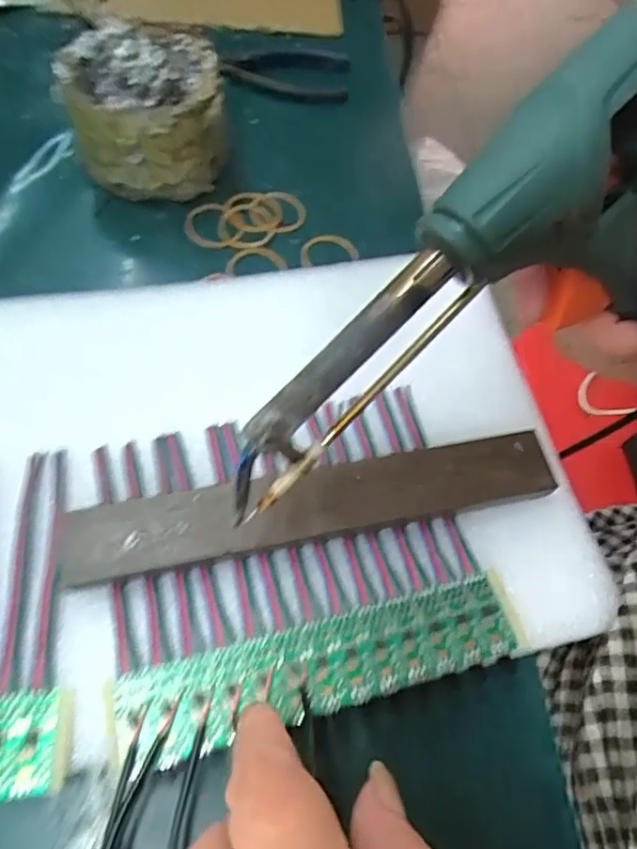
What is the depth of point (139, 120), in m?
0.29
